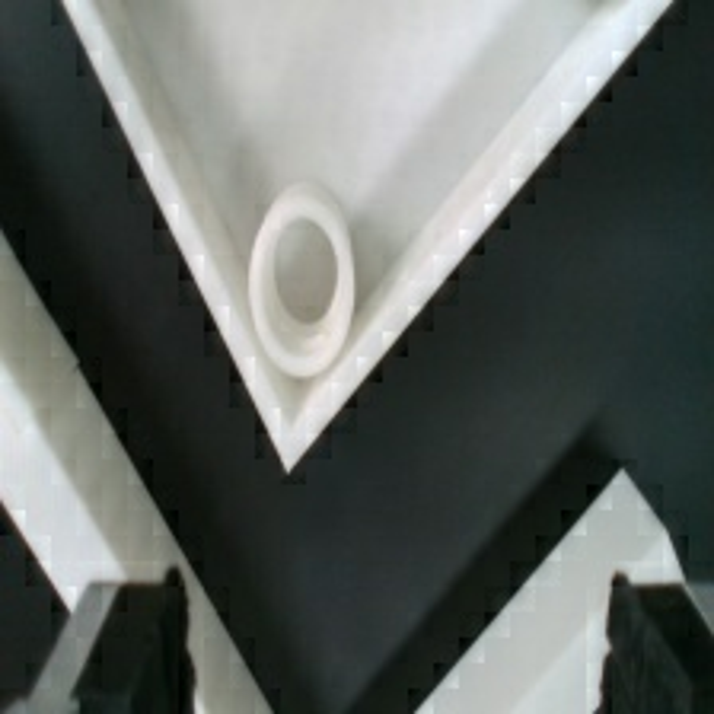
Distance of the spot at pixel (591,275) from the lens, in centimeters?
Around 18.8 cm

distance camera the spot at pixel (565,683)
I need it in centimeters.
Around 18.3 cm

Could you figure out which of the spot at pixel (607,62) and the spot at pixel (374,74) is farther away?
The spot at pixel (374,74)

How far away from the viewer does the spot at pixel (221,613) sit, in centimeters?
Around 20.5 cm

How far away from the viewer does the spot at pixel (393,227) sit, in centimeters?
Around 17.8 cm

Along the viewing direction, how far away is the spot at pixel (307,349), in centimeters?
Around 16.1 cm

